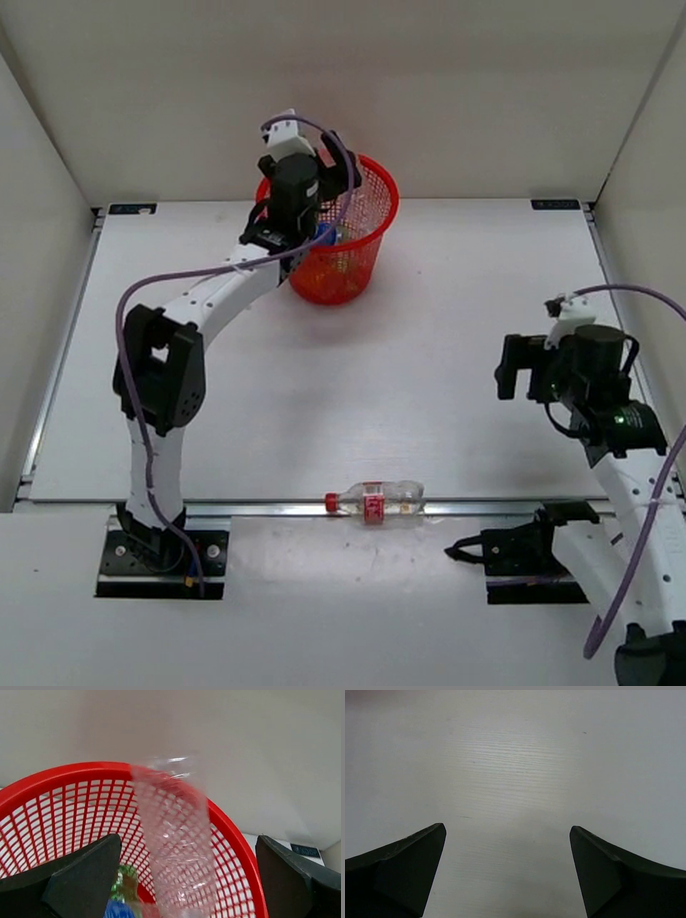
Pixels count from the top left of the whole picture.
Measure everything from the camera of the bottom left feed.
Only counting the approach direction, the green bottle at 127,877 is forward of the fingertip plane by 6.4cm.
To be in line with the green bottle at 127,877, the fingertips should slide 9.0cm to the left.
